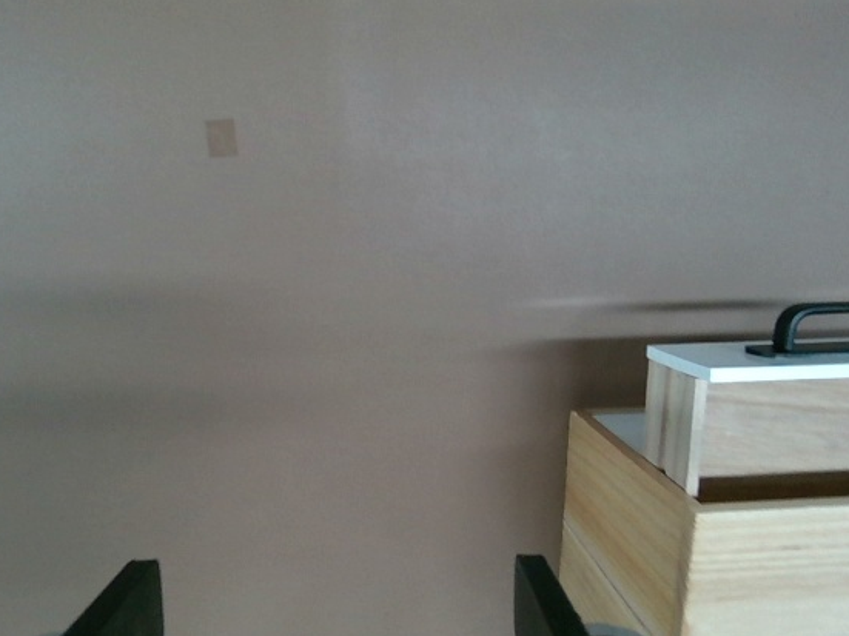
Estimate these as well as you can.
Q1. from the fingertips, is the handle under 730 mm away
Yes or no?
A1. Yes

